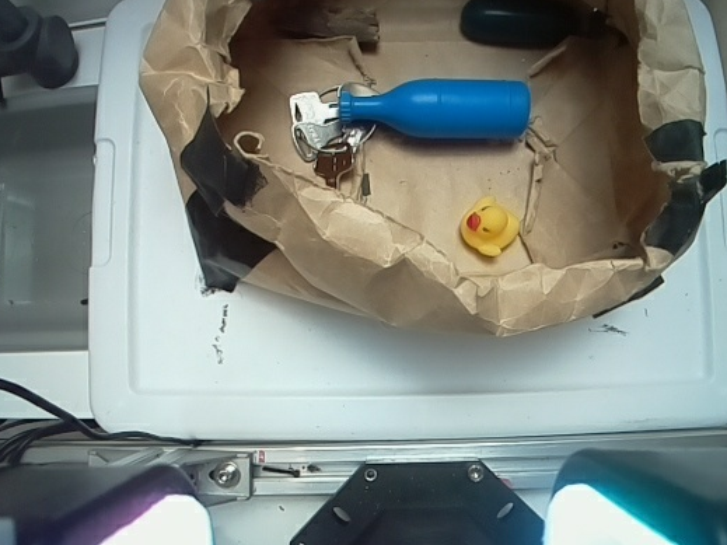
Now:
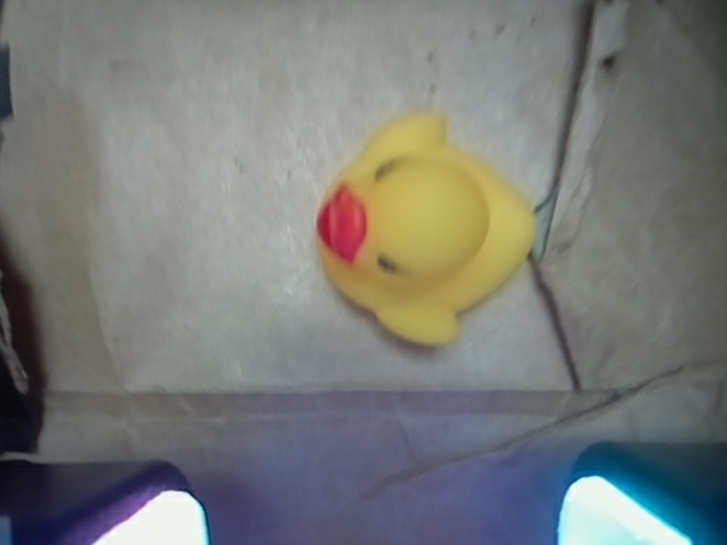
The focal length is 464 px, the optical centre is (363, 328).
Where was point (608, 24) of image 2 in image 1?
[537, 170]
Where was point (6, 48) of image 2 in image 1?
[367, 173]
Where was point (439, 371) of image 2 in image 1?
[493, 267]
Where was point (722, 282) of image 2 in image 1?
[580, 241]
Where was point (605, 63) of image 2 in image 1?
[537, 181]
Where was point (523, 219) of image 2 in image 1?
[517, 223]
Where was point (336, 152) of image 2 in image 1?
[462, 205]
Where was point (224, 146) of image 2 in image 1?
[431, 204]
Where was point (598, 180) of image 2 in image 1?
[538, 212]
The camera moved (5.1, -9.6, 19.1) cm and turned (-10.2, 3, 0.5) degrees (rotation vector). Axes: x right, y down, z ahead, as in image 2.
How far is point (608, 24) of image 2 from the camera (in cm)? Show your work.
In image 1: (537, 170)
Lens distortion: too large to triangulate
Estimated depth ≈ 7.8 cm
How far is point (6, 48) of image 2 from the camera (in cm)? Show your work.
In image 1: (367, 173)
Lens distortion: too large to triangulate
Estimated depth ≈ 7.4 cm
